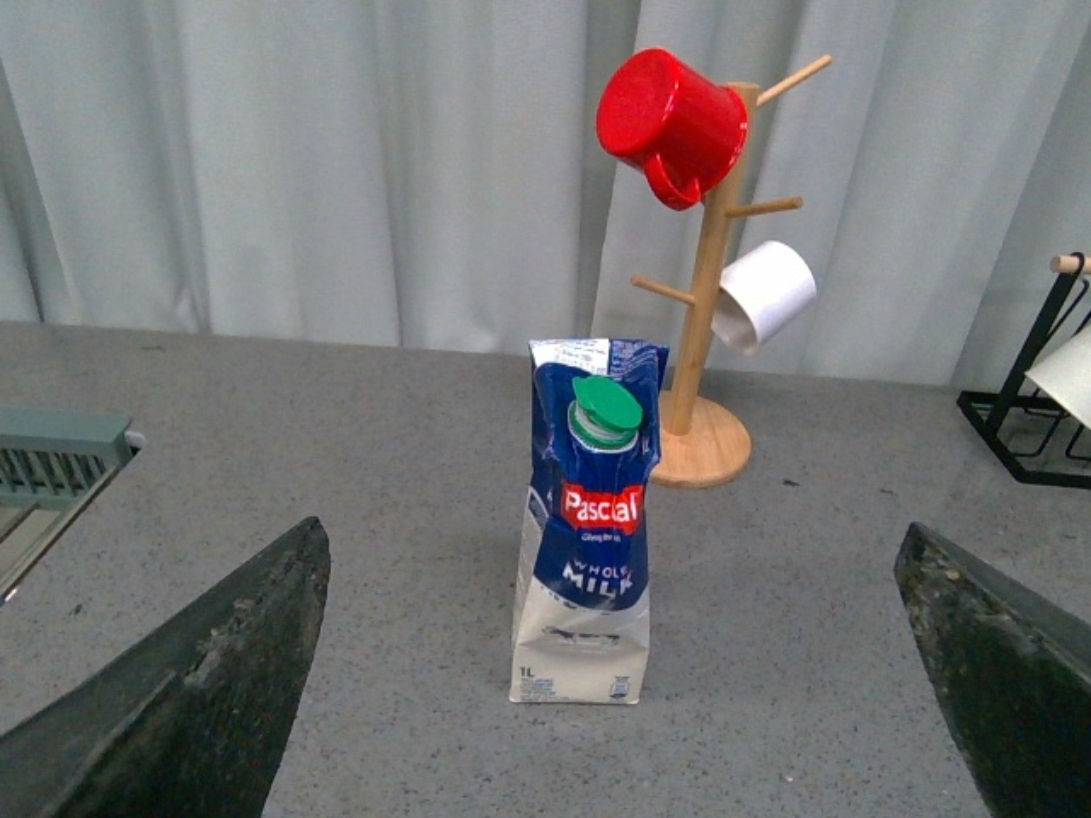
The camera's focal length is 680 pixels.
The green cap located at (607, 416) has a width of 3.1 centimetres.
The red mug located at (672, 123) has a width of 6.6 centimetres.
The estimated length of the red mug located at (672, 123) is 9.2 centimetres.
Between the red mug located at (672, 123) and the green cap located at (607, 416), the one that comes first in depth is the green cap.
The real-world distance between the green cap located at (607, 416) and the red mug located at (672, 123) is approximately 20.4 centimetres.
